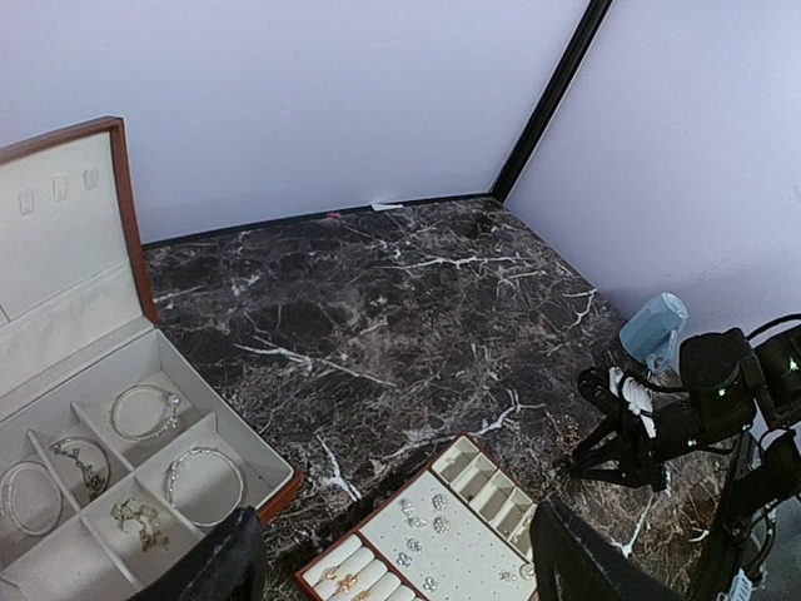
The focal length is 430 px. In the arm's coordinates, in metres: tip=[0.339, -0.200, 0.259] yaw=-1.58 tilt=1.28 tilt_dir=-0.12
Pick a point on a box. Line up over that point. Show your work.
Box: pixel (448, 539)
Where the gripper would land: below the picture
Offset right in the picture: about 0.125 m
Offset up in the picture: about 0.073 m
Picture right, in the arm's axes = (cos(yaw), sin(yaw)) = (cos(-1.58), sin(-1.58)) = (-0.009, -1.000)
Picture up, in the arm's axes = (-sin(yaw), cos(yaw)) = (1.000, -0.009)
Move = offset right * picture right + offset up * picture up = 0.125 * (-0.009, -1.000) + 0.073 * (1.000, -0.009) = (0.072, -0.126) m
Goal = tip + move = (0.339, -0.200) + (0.072, -0.126) = (0.411, -0.326) m
Length of the move = sqrt(0.072^2 + (-0.126)^2) = 0.145 m
Lined up before moving (within 0.02 m)? 0.145 >= 0.02, so no
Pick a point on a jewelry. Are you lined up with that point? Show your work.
Jewelry: pixel (170, 422)
Where the gripper would land: below the picture
Offset right in the picture: about -0.115 m
Offset up in the picture: about 0.140 m
Picture right, in the arm's axes = (cos(yaw), sin(yaw)) = (cos(-1.58), sin(-1.58)) = (-0.009, -1.000)
Picture up, in the arm's axes = (-sin(yaw), cos(yaw)) = (1.000, -0.009)
Move = offset right * picture right + offset up * picture up = -0.115 * (-0.009, -1.000) + 0.140 * (1.000, -0.009) = (0.141, 0.114) m
Goal = tip + move = (0.339, -0.200) + (0.141, 0.114) = (0.480, -0.086) m
Length of the move = sqrt(0.141^2 + 0.114^2) = 0.181 m
Lined up (within 0.02 m)? 0.181 >= 0.02, so no
